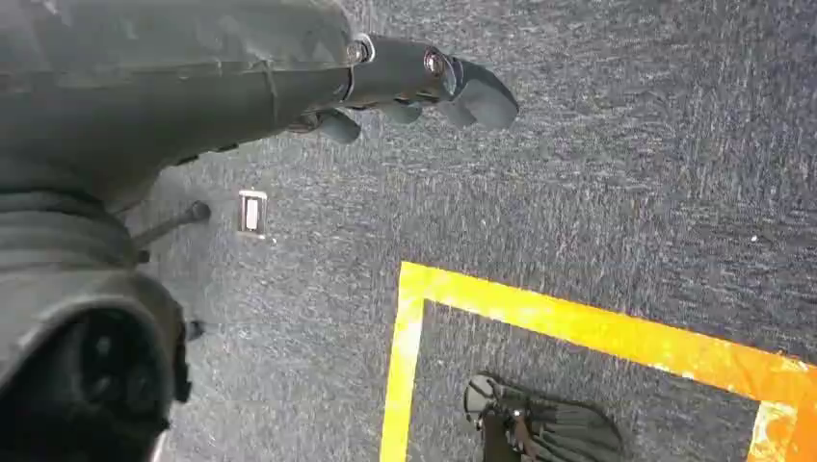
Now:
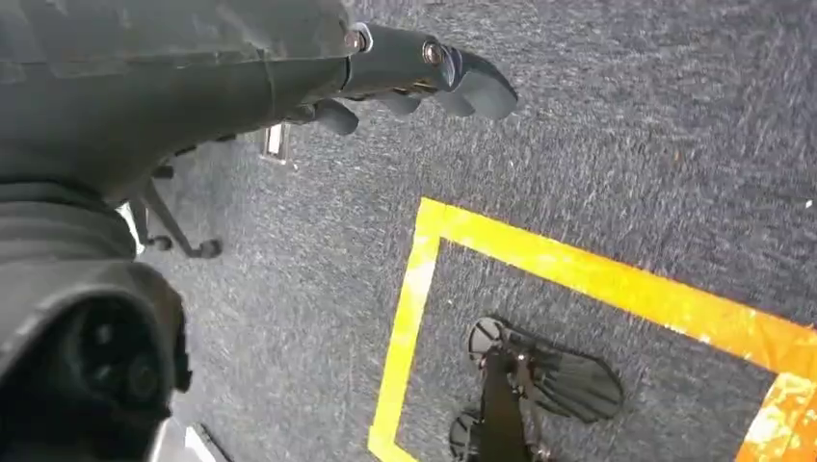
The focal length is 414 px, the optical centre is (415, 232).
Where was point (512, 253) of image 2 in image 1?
[494, 308]
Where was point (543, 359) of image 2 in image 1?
[539, 412]
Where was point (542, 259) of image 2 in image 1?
[524, 311]
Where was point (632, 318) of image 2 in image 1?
[617, 361]
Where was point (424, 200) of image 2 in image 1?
[404, 264]
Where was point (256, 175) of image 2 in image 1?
[235, 252]
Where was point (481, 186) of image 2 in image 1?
[457, 246]
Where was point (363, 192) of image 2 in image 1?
[344, 260]
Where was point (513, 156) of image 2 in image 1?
[484, 215]
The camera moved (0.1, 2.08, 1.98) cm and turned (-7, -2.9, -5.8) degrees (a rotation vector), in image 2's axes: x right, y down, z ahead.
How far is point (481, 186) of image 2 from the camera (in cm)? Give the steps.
In image 1: (457, 246)
Lens distortion: small
Without the rotation = (457, 246) rotated by (7, 2.9, 5.8) degrees = (479, 201)
Parallax in y = 201 − 186 = 15 px
Pixels from centre = 201 − 232 = -31 px
Depth = (focal length × move down − pixels from centre × move ahead) ÷ parallax = (414 × 2.08 − (-31) × 1.98) ÷ 15 = (861.12 − (-61.38)) ÷ 15 = 922.5 ÷ 15 = 61.5 cm
